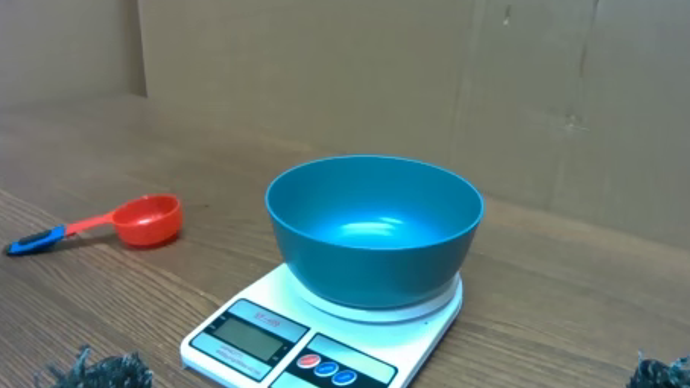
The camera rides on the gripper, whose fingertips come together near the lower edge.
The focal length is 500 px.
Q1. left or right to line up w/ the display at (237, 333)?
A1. left

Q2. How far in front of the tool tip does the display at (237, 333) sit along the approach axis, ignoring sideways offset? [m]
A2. roughly 0.208 m

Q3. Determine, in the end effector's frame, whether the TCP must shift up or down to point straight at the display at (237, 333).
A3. down

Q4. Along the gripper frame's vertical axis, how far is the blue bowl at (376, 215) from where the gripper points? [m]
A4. down by 0.130 m

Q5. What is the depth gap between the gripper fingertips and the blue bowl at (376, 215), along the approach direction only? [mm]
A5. roughly 343 mm

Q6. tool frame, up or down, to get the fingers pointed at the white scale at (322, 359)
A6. down

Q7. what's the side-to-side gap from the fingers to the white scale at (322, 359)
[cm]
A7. left by 4.7 cm

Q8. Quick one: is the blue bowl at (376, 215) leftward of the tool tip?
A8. yes

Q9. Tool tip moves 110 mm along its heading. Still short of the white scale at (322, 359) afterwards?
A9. yes

